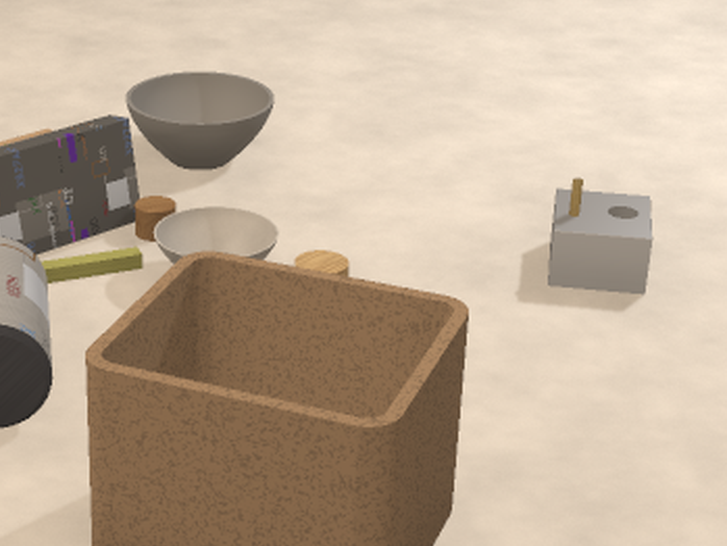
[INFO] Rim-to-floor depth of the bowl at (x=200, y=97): 4 cm
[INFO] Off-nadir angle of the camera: 64°
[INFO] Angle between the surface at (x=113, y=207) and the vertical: 11°
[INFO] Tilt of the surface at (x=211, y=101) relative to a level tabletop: 59°
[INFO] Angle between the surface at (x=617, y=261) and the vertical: 0°
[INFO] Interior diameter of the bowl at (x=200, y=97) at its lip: 10 cm
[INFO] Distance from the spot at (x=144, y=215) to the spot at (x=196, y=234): 4 cm
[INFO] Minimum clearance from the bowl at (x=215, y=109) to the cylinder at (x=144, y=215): 7 cm
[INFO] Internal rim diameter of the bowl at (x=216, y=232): 8 cm
